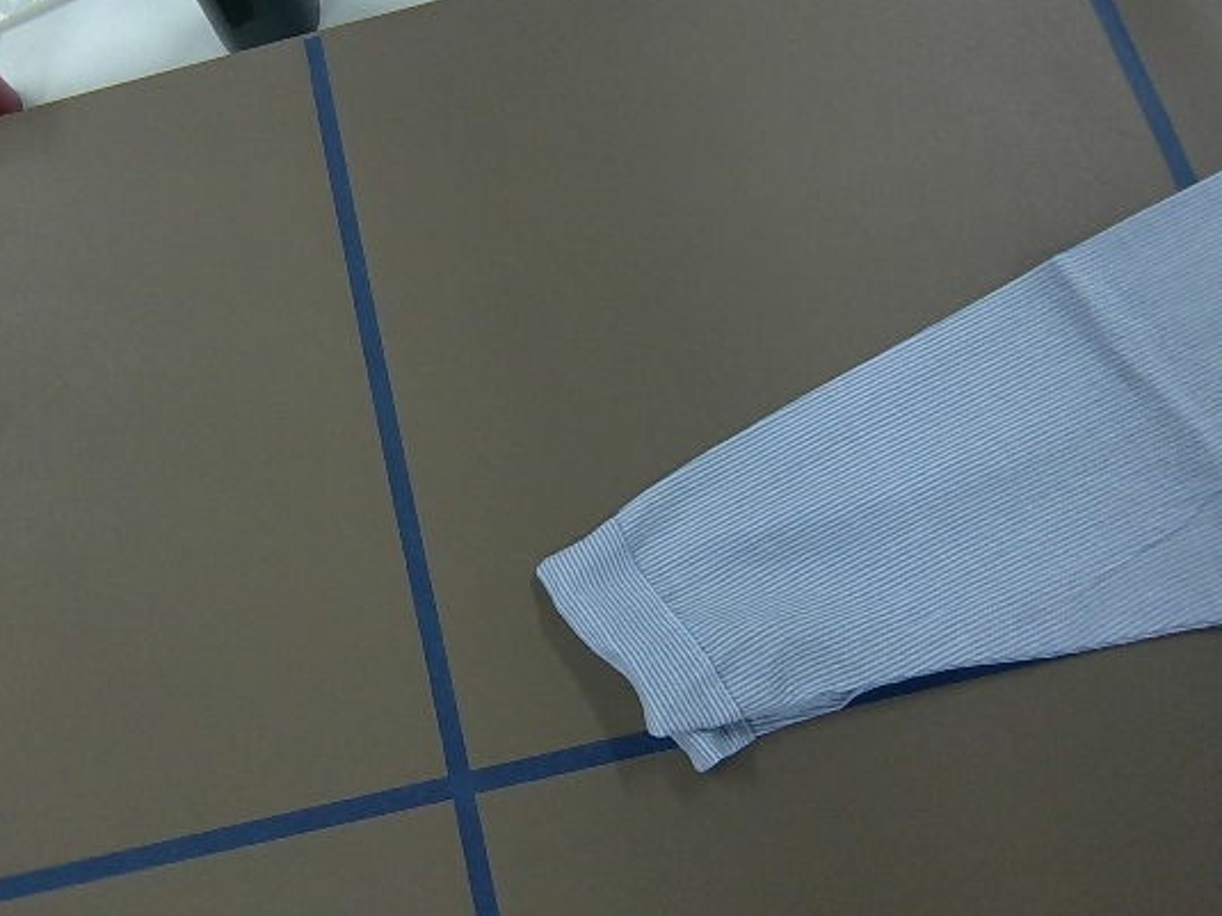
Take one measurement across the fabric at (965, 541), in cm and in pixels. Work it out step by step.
Actual size ≈ 14.7 cm
Edges: (872, 361), (1027, 659)
Apparent size = √((1027 - 872)² + (659 - 361)²) = 336 px
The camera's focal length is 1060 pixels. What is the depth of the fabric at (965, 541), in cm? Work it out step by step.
Depth = focal length × actual size / apparent size = 1060 × 14.7 / 336 = 46.4 cm
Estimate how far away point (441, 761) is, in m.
0.475
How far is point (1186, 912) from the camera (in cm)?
42.8
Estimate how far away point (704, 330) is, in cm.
51.6
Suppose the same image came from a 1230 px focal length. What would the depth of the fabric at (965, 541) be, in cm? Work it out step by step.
Depth = focal length × actual size / apparent size = 1230 × 14.7 / 336 = 53.8 cm
